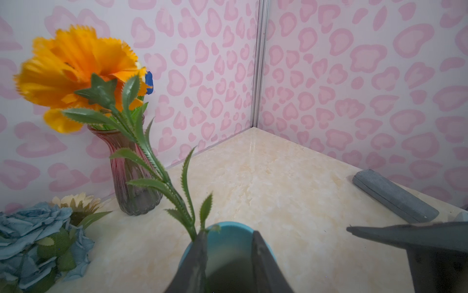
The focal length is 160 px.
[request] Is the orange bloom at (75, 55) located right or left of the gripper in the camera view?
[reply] left
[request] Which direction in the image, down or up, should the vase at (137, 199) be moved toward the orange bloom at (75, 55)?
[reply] up
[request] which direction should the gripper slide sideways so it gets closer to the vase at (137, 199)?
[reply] left
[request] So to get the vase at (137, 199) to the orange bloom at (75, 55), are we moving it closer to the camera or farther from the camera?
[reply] closer
